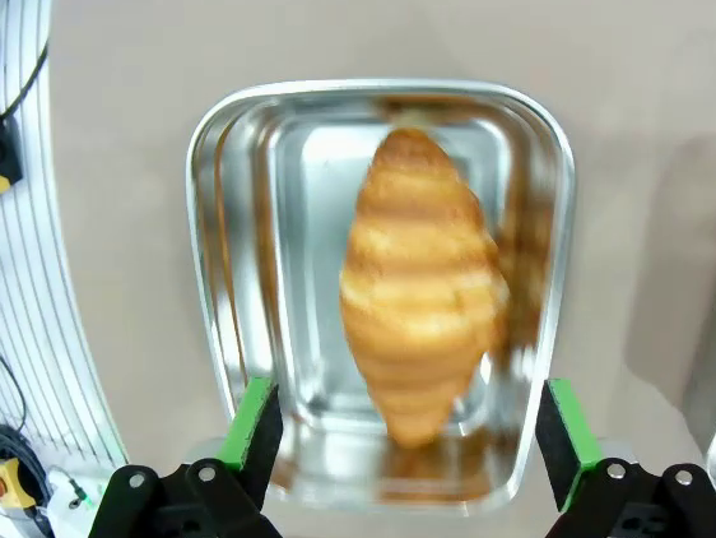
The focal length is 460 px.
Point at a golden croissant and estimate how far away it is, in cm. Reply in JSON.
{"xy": [423, 288], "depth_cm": 16.3}
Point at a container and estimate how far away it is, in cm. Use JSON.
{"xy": [282, 153], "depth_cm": 18.8}
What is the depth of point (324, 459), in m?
0.212
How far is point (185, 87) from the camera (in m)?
0.187
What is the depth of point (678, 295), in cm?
20.6
